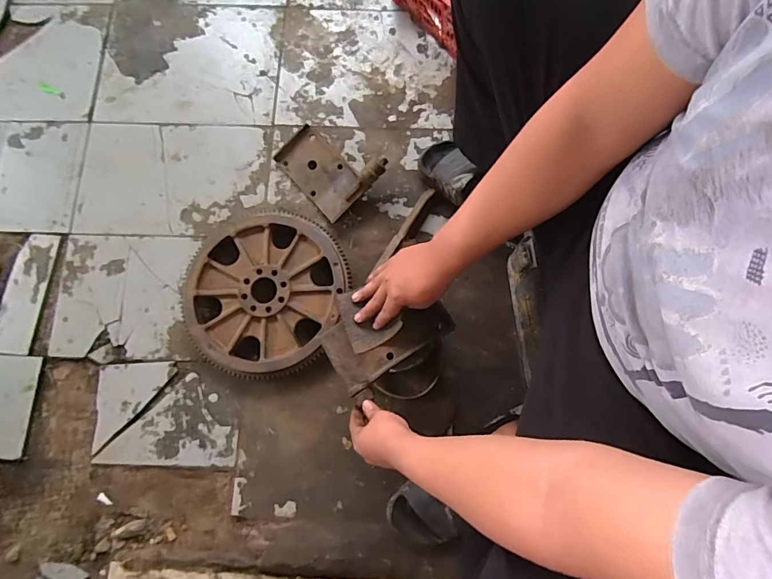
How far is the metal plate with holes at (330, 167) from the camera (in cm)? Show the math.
Edges: (299, 129), (362, 195)
Actual size ≈ 18.8 cm
Apparent size = √((362 − 299)² + (195 − 129)²) = 91 px
Focal length ≈ 440 px
Depth = focal length × actual size ÷ apparent size = 440 × 18.8 ÷ 91 = 90.9 cm
